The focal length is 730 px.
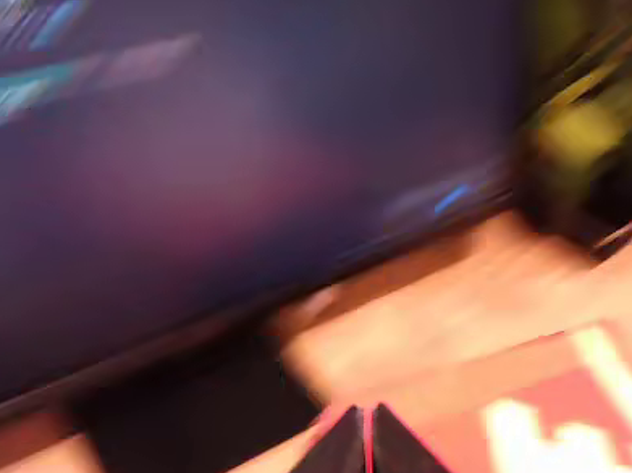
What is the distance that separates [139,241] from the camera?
41.7 centimetres

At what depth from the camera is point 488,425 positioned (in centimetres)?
43.4

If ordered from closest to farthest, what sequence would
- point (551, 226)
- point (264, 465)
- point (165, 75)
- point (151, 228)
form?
point (165, 75), point (151, 228), point (264, 465), point (551, 226)

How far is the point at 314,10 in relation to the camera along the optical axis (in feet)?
1.340

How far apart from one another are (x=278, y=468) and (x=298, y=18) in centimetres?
31.8

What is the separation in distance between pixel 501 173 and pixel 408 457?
1.614 ft

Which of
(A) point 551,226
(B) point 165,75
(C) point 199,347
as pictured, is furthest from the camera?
(A) point 551,226

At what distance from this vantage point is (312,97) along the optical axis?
1.427 ft

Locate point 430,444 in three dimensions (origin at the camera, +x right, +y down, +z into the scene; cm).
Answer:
(6.8, 12.3, 42.3)

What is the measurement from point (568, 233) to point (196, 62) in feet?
1.561

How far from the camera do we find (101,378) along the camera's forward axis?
452mm

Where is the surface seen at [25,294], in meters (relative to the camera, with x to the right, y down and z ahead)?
(-0.154, 0.031, 0.395)

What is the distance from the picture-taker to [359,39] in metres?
0.434

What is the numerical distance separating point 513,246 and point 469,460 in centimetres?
36.1

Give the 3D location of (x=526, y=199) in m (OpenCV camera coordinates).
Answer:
(0.213, -0.038, 0.734)

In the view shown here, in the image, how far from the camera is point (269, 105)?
0.421 metres

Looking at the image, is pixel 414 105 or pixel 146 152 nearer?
pixel 146 152

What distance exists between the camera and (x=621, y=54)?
591mm

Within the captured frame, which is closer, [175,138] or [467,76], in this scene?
[175,138]

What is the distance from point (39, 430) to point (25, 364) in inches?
6.50

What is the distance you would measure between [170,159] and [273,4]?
99mm

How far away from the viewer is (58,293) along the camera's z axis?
1.329ft

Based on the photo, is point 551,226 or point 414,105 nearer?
point 414,105
